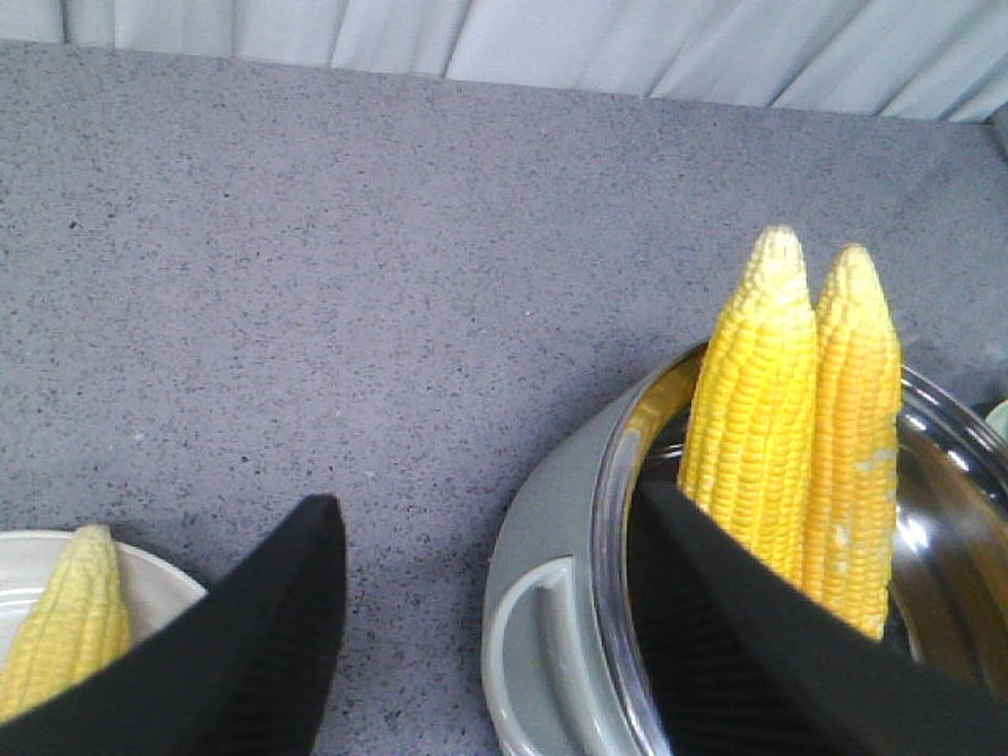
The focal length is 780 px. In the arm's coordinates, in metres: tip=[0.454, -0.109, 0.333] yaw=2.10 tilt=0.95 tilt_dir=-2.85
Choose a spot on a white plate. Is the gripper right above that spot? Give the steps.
White plate: pixel (159, 589)
Where the gripper would land: (279, 714)
Gap right in the picture ≈ -0.056 m
Gap up in the picture ≈ 0.042 m
Picture right, in the arm's axes = (cos(yaw), sin(yaw)) = (cos(2.10), sin(2.10)) = (-0.505, 0.863)
Picture up, in the arm's axes = (-sin(yaw), cos(yaw)) = (-0.863, -0.505)
Move = gap right · picture right + gap up · picture up = -0.056 · (-0.505, 0.863) + 0.042 · (-0.863, -0.505) = (-0.008, -0.070) m
New position = tip + move = (0.454, -0.109) + (-0.008, -0.070) = (0.446, -0.179) m
Length of the move = √((-0.008)² + (-0.070)²) = 0.070 m
Lined up (within 0.02 m)? 0.070 ≥ 0.02, so no
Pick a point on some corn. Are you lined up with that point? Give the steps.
Corn: pixel (747, 452)
Where the gripper would land: (279, 714)
Gap right in the picture ≈ 0.146 m
Gap up in the picture ≈ 0.081 m
Picture right, in the arm's axes = (cos(yaw), sin(yaw)) = (cos(2.10), sin(2.10)) = (-0.505, 0.863)
Picture up, in the arm's axes = (-sin(yaw), cos(yaw)) = (-0.863, -0.505)
Move = gap right · picture right + gap up · picture up = 0.146 · (-0.505, 0.863) + 0.081 · (-0.863, -0.505) = (-0.144, 0.085) m
New position = tip + move = (0.454, -0.109) + (-0.144, 0.085) = (0.310, -0.024) m
Length of the move = √((-0.144)² + 0.085²) = 0.167 m
Lined up (within 0.02 m)? 0.167 ≥ 0.02, so no
